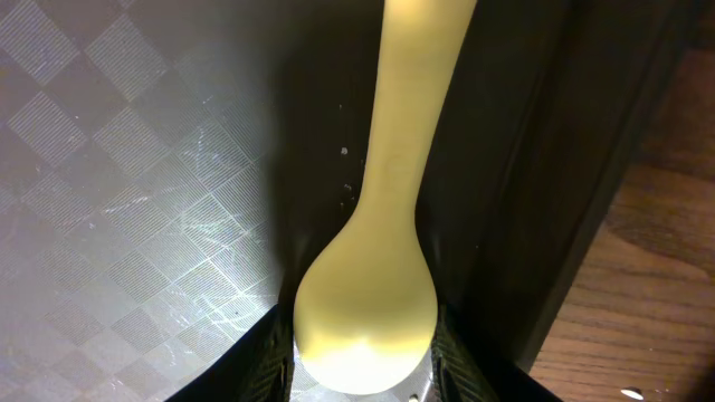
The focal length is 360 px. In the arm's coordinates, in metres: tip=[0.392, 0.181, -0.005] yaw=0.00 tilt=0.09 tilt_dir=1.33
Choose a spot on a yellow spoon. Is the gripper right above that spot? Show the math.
Yellow spoon: pixel (365, 299)
Where the gripper would land: (353, 332)
Offset right in the picture ~ 0.003 m
Offset up in the picture ~ 0.015 m
Picture right, in the arm's axes = (cos(yaw), sin(yaw)) = (cos(0.00), sin(0.00)) = (1.000, 0.000)
Picture up, in the arm's axes = (-sin(yaw), cos(yaw)) = (0.000, 1.000)
Move = offset right * picture right + offset up * picture up = 0.003 * (1.000, 0.000) + 0.015 * (0.000, 1.000) = (0.003, 0.015) m
Target = tip + move = (0.392, 0.181) + (0.003, 0.015) = (0.395, 0.196) m
Distance to move = sqrt(0.003**2 + 0.015**2) = 0.015 m
Lined up (within 0.02 m)? 0.015 < 0.02, so yes
